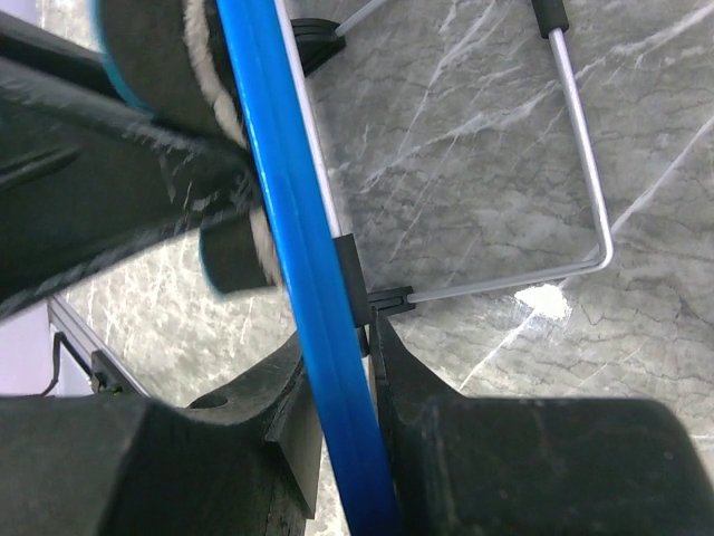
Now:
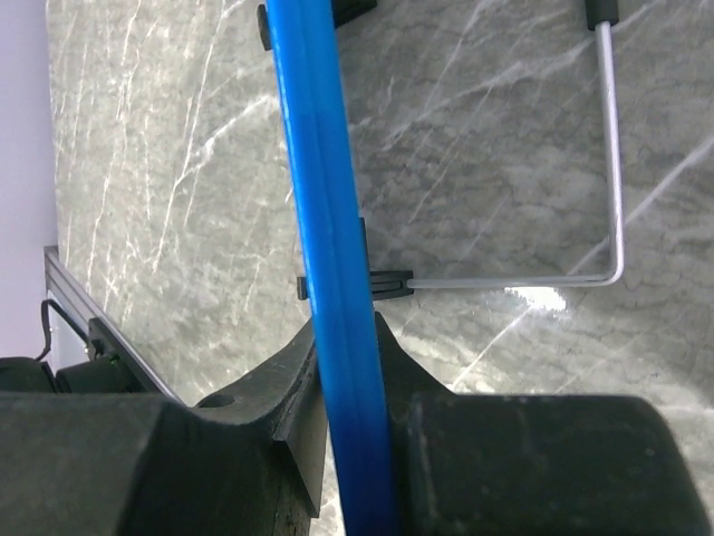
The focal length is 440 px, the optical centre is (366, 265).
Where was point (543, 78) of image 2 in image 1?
[503, 129]
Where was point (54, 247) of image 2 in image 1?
hidden
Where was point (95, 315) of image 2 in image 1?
[97, 348]
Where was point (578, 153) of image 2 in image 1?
[538, 197]
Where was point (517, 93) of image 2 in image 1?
[480, 141]
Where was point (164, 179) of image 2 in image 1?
hidden
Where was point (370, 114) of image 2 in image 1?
[349, 159]
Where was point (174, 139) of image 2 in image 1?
hidden
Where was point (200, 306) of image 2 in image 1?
[198, 339]
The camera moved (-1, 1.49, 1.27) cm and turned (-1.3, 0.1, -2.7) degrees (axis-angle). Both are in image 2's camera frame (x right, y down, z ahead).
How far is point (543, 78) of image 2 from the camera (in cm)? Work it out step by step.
Same point in image 1: (503, 129)
Lens distortion: small
Corrected for the turn = (503, 129) rotated by (1.3, -0.1, 2.7) degrees = (510, 125)
Parallax in y = 125 - 78 = 47 px
Pixels from centre = 125 - 265 = -140 px
Depth = (focal length · move down - pixels from centre · move ahead) / parallax = (440 · 1.49 - (-140) · 1.27) / 47 = (655.6 - (-177.8)) / 47 = 833.4 / 47 = 17.7 cm
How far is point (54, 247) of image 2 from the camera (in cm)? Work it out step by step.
Same point in image 1: hidden, so can't triangulate
Depth ≈ 68.1 cm
